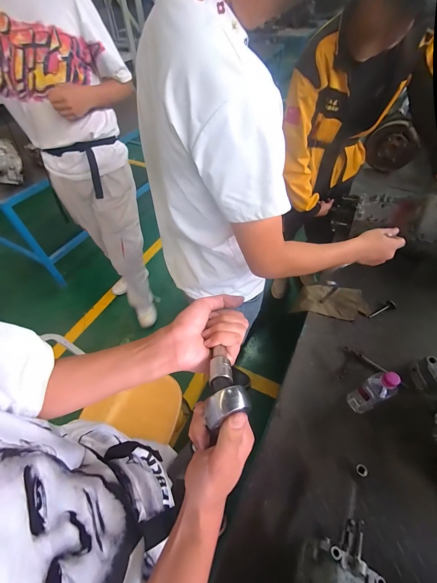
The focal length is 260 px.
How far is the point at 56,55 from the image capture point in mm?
847

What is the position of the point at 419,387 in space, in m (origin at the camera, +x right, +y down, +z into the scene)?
(0.583, 0.279, 0.750)

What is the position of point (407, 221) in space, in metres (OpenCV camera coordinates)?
(0.687, -0.253, 0.936)

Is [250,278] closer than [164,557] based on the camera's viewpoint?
No

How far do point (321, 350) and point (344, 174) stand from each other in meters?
0.831

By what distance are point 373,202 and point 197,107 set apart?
0.941m

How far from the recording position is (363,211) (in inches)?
42.04

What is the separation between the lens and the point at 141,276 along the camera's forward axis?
5.260 ft

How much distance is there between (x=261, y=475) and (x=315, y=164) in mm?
1145

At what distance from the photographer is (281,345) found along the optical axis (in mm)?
1630

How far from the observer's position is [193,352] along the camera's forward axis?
11.11 inches

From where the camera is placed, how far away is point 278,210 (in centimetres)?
41.3

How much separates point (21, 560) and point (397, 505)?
0.790m

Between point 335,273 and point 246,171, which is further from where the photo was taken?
point 335,273

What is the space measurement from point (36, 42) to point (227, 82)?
91.4 centimetres

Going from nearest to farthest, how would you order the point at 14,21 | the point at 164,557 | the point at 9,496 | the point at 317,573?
the point at 9,496
the point at 164,557
the point at 317,573
the point at 14,21

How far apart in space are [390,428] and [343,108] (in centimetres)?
108.0

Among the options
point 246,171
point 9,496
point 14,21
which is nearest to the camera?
point 9,496

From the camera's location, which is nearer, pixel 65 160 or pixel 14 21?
pixel 14 21

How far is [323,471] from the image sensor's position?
63.8cm

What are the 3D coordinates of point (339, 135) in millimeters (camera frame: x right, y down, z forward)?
(486, -624, 1034)

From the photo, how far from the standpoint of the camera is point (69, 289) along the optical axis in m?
2.288

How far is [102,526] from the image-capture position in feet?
1.007
